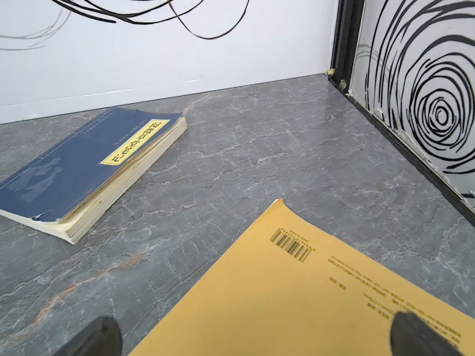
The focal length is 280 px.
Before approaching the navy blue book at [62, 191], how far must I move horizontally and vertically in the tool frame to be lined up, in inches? To line the gripper up with the navy blue book at [62, 191] in its own frame, it should move 7.4in left and 2.1in down.
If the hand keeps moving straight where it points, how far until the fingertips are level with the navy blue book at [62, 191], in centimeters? Something like 17.1cm.
